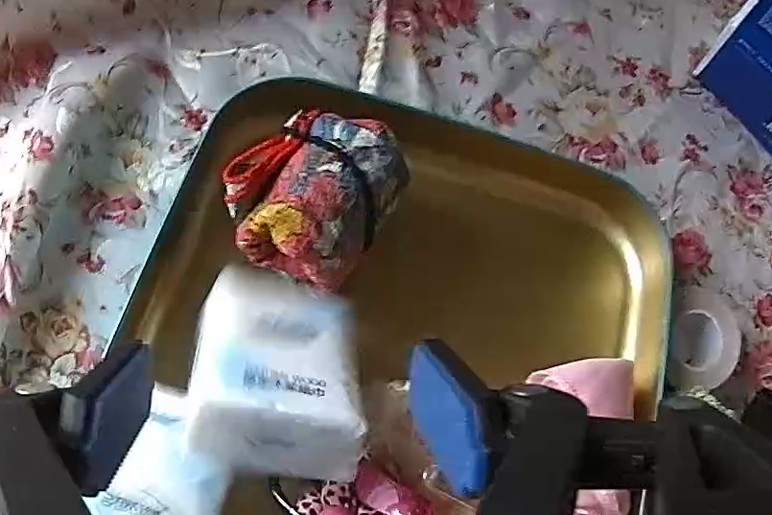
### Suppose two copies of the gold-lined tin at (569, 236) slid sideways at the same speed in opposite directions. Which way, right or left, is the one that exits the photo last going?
left

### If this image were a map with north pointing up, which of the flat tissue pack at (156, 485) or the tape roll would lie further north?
the tape roll

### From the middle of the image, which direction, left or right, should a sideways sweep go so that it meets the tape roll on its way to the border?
right

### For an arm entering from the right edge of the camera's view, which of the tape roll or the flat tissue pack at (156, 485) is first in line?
the tape roll

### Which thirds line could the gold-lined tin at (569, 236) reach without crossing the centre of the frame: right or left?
right

